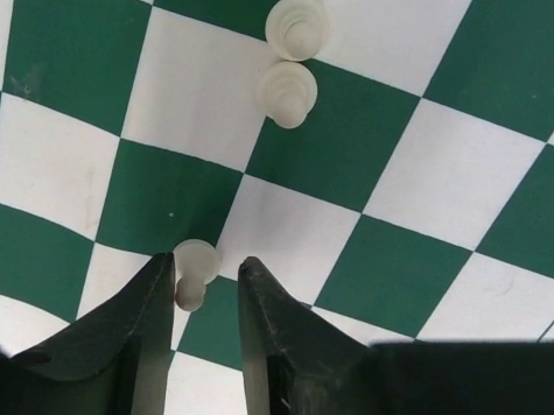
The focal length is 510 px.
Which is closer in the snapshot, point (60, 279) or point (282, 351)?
point (282, 351)

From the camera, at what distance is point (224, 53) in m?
0.132

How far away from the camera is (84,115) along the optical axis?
0.453ft

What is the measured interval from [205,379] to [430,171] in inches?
4.24

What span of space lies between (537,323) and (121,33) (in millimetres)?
157

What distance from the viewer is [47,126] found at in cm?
13.9

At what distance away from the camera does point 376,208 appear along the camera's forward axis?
15.4 centimetres

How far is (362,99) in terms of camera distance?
0.139 metres

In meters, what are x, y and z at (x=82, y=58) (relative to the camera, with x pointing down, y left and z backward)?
(-0.040, 0.053, -0.131)

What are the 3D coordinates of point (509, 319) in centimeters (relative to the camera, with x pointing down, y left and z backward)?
(3.7, -7.5, -17.4)

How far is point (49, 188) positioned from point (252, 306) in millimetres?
85

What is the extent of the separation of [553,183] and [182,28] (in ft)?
0.366

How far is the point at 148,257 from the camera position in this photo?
0.526 ft

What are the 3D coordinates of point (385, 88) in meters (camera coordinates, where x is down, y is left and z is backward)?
(-0.032, -0.028, -0.138)

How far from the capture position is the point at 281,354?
2.88 inches

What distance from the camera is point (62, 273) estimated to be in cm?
16.3

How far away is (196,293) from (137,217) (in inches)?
1.18

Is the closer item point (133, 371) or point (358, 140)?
point (133, 371)

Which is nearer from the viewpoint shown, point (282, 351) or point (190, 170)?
point (282, 351)

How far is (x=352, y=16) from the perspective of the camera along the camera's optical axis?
12.9 centimetres

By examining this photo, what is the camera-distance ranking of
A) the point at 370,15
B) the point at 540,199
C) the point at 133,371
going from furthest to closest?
the point at 540,199
the point at 370,15
the point at 133,371

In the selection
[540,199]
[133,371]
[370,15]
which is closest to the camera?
[133,371]

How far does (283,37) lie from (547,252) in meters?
0.103
